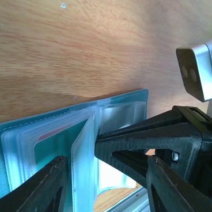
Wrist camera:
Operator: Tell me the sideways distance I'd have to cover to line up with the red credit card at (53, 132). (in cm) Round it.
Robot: The left/right gap between the gripper fingers and the red credit card at (53, 132) measures 3 cm left.
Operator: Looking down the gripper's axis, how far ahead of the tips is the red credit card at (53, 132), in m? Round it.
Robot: Measured along the approach axis, the fingertips are short of the red credit card at (53, 132) by 0.02 m.
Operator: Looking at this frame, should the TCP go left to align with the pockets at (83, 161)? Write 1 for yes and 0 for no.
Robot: 1
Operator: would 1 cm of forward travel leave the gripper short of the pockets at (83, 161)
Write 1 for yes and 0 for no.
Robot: 1
